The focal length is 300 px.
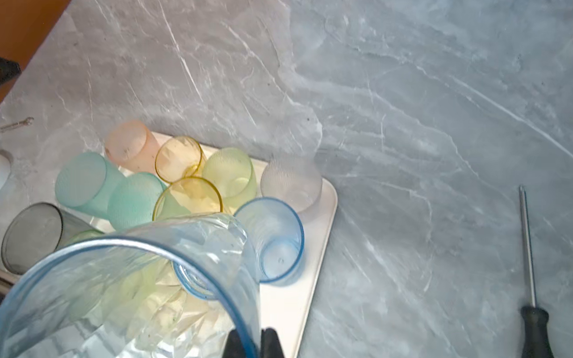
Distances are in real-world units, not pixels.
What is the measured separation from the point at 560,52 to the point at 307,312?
55.0 centimetres

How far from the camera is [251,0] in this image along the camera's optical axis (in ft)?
2.15

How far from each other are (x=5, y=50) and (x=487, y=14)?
1.05 meters

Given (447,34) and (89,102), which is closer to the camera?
(447,34)

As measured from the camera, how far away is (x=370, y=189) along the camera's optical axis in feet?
1.52

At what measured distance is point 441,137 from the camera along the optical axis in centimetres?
48.5

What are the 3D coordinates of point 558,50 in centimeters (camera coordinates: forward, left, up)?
(51.9, -43.0, 19.3)

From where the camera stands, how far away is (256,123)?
53.2cm

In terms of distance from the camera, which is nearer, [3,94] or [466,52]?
[466,52]

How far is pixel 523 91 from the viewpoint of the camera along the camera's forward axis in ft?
1.64

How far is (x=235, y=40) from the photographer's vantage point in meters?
0.61

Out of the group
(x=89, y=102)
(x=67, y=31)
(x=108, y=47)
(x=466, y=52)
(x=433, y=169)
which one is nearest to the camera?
(x=433, y=169)

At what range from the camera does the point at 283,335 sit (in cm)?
40.0

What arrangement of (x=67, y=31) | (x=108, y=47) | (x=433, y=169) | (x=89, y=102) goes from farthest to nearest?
1. (x=67, y=31)
2. (x=108, y=47)
3. (x=89, y=102)
4. (x=433, y=169)

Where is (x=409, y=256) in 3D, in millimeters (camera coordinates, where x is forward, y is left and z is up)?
(425, -163, -97)

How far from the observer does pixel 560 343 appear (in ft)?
1.23

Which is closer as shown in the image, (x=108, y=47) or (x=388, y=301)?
(x=388, y=301)

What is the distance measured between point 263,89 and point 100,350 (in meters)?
0.50

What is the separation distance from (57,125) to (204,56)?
33.7cm

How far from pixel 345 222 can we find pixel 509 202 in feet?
0.72

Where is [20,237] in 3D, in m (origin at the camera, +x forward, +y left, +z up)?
(0.341, 0.327, -0.067)

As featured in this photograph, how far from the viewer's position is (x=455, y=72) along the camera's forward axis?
525 mm

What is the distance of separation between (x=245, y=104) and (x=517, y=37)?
18.56 inches
